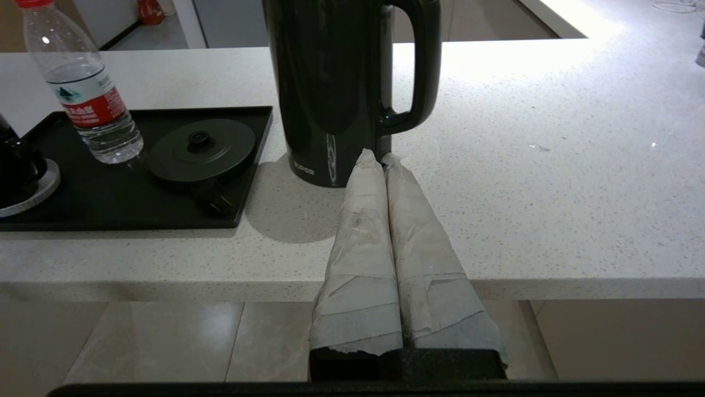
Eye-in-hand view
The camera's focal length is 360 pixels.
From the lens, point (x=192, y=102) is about 0.60 m away.
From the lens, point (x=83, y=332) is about 1.21 m away.
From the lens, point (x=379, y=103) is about 0.37 m away.
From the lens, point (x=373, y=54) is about 0.33 m away.
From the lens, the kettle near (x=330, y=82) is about 0.34 m away.
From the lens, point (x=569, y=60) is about 0.65 m away.
